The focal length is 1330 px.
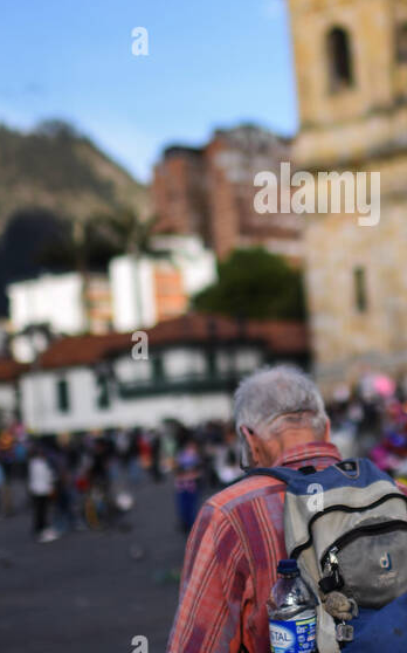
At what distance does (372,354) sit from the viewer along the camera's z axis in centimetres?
4406

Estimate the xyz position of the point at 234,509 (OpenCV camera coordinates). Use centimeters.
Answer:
(7, 41, 301)

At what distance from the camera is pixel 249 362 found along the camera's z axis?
5992cm

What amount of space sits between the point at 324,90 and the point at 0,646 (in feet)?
116

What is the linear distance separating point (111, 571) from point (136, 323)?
6021 centimetres

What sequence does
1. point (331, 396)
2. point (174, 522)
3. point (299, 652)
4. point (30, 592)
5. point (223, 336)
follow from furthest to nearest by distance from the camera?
point (223, 336)
point (331, 396)
point (174, 522)
point (30, 592)
point (299, 652)

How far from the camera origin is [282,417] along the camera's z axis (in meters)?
3.20

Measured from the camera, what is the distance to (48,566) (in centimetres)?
1896

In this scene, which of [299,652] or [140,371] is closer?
[299,652]

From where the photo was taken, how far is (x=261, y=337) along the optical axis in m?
61.9

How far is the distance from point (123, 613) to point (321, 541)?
441 inches

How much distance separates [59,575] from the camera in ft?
58.6

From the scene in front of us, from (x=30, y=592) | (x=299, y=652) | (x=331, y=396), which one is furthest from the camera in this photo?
(x=331, y=396)

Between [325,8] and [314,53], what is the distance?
1.59 meters

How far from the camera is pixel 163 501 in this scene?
2859cm

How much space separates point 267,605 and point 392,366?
135ft

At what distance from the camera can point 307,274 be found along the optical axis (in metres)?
46.0

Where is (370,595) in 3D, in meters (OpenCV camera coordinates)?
(0.35, 0.56, 2.80)

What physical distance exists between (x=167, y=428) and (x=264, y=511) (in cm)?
3778

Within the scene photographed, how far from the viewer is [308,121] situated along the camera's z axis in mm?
45553

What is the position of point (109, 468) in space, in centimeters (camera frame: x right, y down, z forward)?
(-187, 285, 2717)

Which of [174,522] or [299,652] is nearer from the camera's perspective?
[299,652]

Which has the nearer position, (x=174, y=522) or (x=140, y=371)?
(x=174, y=522)
